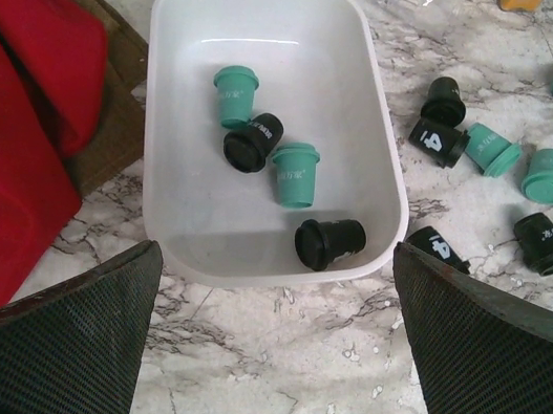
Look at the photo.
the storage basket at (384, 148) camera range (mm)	278
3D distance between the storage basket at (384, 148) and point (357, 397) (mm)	168
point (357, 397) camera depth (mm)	274
